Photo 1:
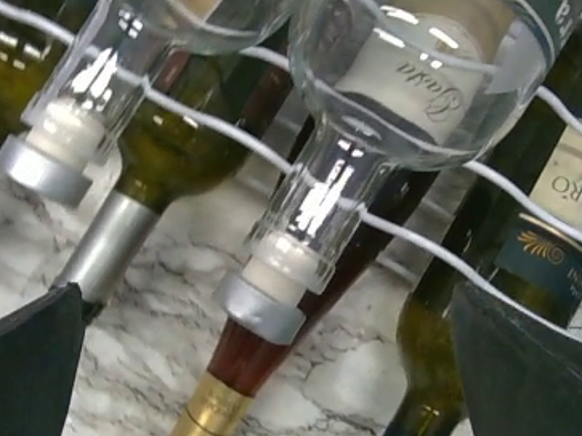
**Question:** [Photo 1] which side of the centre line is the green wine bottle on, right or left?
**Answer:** right

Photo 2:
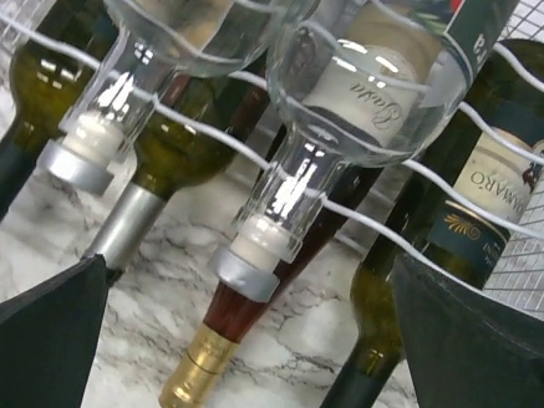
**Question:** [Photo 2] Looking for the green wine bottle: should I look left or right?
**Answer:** right

